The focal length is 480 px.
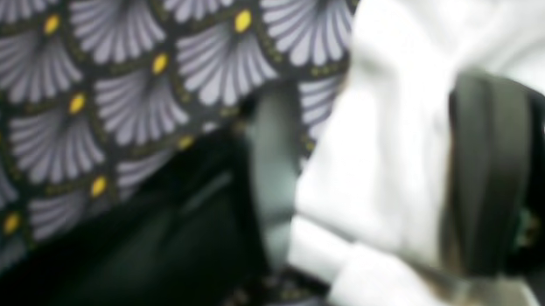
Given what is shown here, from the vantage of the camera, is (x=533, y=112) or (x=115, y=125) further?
(x=115, y=125)

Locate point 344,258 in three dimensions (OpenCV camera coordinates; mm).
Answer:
(17, 25, 114)

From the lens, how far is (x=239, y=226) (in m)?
0.090

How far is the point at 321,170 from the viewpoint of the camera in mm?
116

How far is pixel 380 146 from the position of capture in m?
0.110

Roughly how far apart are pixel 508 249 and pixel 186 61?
100 millimetres

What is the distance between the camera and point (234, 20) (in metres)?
0.139

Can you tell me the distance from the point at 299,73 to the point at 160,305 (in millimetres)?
76

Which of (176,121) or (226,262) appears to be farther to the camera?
(176,121)

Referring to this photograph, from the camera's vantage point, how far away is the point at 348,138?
0.379ft

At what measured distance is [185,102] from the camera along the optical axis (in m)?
0.142

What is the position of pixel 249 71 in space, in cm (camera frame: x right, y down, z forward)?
(-0.6, -2.3, 13.7)

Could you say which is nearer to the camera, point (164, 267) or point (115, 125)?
point (164, 267)

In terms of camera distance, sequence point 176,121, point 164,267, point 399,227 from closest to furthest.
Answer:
point 164,267
point 399,227
point 176,121

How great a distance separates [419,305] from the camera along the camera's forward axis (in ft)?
0.359

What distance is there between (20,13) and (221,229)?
0.116 meters

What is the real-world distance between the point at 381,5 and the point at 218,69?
49mm

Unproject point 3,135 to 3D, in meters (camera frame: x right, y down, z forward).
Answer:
(-0.076, -0.006, 0.161)

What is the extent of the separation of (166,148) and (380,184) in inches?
2.53

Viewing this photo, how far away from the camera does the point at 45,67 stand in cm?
15.8

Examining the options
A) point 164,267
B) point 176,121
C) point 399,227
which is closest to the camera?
point 164,267

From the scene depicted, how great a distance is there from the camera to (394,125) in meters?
0.109

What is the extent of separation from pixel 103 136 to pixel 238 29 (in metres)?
0.049
